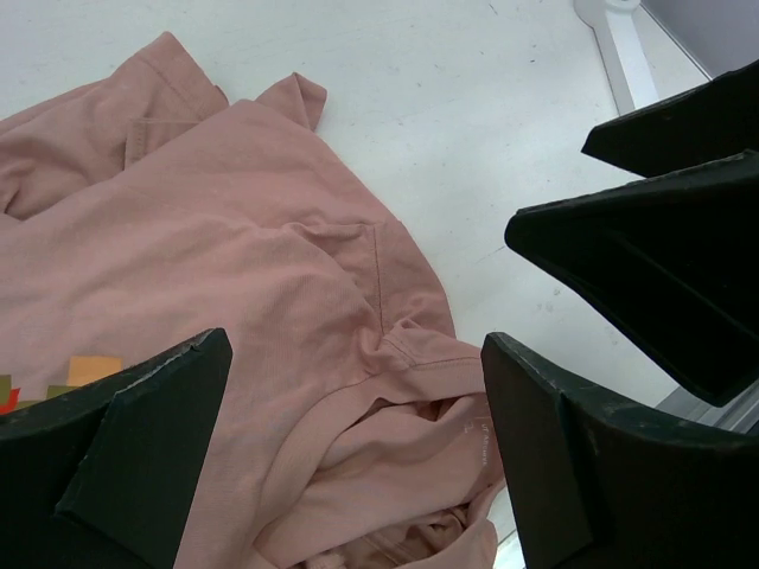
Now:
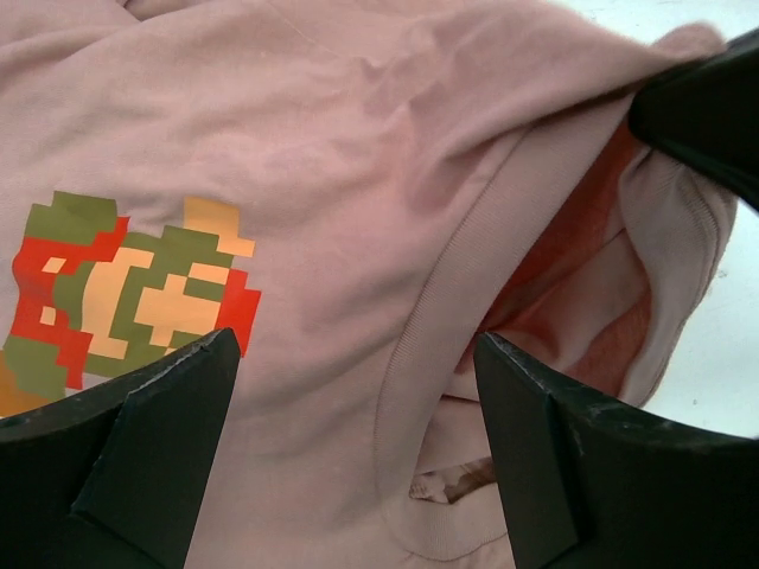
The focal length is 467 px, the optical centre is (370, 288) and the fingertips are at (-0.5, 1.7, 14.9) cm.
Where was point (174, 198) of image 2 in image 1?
[60, 361]
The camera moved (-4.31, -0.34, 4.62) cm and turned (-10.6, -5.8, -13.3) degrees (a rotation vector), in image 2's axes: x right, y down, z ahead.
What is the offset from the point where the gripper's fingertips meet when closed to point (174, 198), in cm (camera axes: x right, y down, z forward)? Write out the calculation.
Same point in image 1: (60, 361)
Lens distortion: too large to triangulate
Estimated depth ≈ 18.4 cm
Right of the camera = (x − centre x) × depth / focal length = (174 − 370) × 18.4 / 467 = -7.7 cm
Down from the camera = (y − centre y) × depth / focal length = (198 − 288) × 18.4 / 467 = -3.5 cm
From the fingertips = (right, down, depth) − fingertips = (-7.7, -3.5, 18.4) − (-0.5, 1.7, 14.9) = (-7.2, -5.2, 3.5) cm
Between the fingers? no
